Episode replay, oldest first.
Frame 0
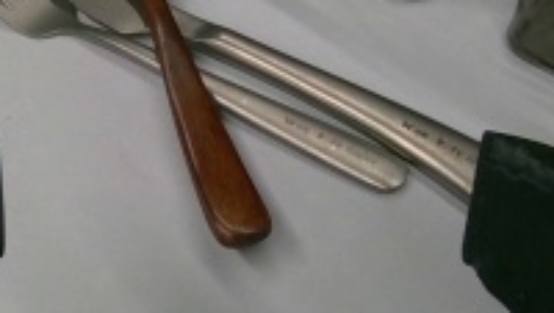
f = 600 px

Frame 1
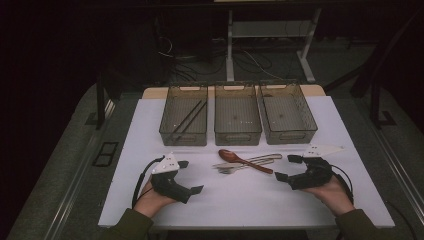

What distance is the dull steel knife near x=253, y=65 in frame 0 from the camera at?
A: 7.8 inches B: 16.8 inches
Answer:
A
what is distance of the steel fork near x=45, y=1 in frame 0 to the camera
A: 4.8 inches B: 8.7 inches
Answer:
B
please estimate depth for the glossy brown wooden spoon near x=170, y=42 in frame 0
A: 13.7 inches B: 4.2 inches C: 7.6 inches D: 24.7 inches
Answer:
C
